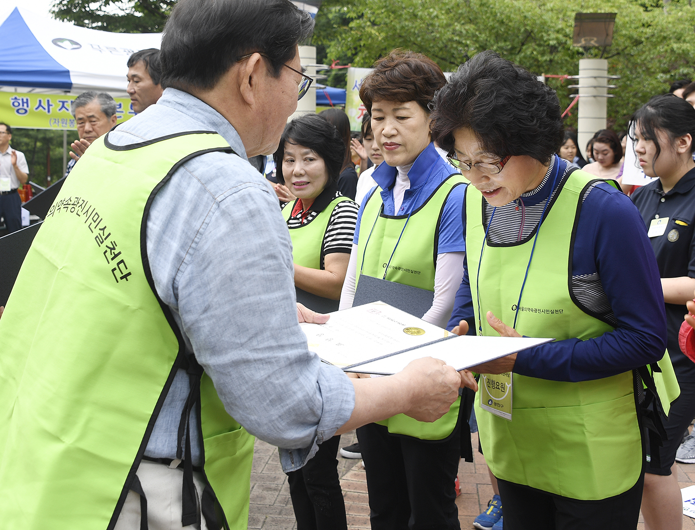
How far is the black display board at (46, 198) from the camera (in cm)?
303.5
